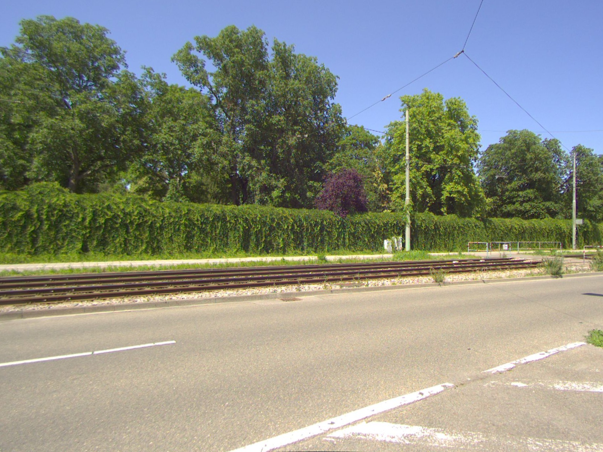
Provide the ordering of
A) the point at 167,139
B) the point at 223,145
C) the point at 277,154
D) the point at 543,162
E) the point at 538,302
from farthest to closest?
1. the point at 543,162
2. the point at 277,154
3. the point at 223,145
4. the point at 167,139
5. the point at 538,302

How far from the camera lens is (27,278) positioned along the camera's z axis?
12130 millimetres

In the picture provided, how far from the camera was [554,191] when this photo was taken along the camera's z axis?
142 feet

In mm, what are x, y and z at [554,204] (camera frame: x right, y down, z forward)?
(29557, -2389, 41761)

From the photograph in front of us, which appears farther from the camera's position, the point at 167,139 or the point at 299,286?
the point at 167,139

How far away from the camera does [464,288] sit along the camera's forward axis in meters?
10.1

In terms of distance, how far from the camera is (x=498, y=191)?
170 feet

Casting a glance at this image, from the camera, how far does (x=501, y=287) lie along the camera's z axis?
1002 cm

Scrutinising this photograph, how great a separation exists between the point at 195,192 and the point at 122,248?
2767 cm

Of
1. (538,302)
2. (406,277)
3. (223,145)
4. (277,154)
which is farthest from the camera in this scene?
(277,154)

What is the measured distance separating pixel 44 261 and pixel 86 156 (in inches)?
574

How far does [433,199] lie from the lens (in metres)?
36.6

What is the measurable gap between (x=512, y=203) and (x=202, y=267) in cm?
4227

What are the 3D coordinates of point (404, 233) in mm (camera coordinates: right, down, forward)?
(7830, 537, 27832)

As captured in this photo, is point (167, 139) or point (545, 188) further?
point (545, 188)

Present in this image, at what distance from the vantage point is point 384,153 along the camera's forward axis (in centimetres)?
4518

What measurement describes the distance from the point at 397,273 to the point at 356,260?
571cm

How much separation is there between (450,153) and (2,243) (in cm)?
3026

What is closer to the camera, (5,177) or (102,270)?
(102,270)

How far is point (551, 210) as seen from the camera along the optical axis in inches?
1708

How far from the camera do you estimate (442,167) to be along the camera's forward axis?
118ft

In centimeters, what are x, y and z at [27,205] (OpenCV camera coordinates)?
(-1203, -88, 1707)

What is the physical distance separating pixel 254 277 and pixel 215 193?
156 ft
